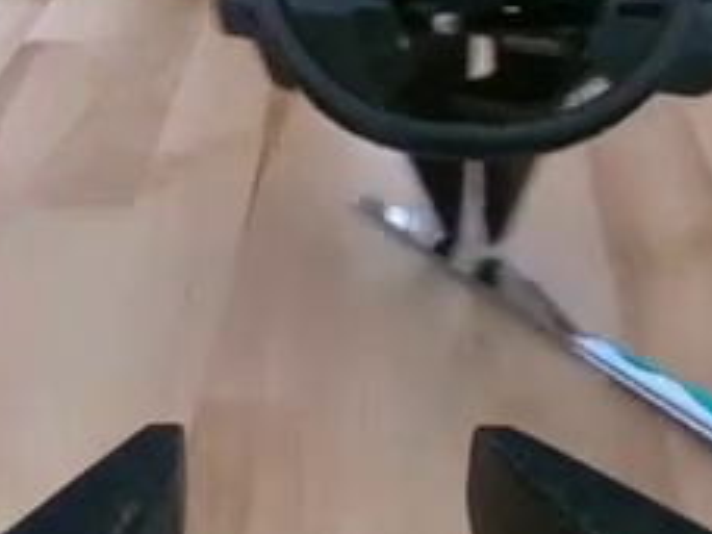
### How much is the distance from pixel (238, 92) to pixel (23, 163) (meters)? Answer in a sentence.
A straight line from pixel (238, 92) to pixel (23, 163) would be 0.108 meters long.

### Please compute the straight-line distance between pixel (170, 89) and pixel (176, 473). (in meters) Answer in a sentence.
In the real scene, pixel (170, 89) and pixel (176, 473) are separated by 0.402 meters, point to point.

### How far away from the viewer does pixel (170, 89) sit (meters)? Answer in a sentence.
Pixel (170, 89) is at a depth of 0.475 meters.

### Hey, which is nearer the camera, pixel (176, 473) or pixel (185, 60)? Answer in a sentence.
Between pixel (176, 473) and pixel (185, 60), the one that comes first in depth is pixel (176, 473).

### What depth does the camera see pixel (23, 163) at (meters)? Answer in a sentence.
Measured from the camera, pixel (23, 163) is 0.421 meters away.

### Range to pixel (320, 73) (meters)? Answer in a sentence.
Along the camera's viewing axis, pixel (320, 73) is 0.272 meters out.

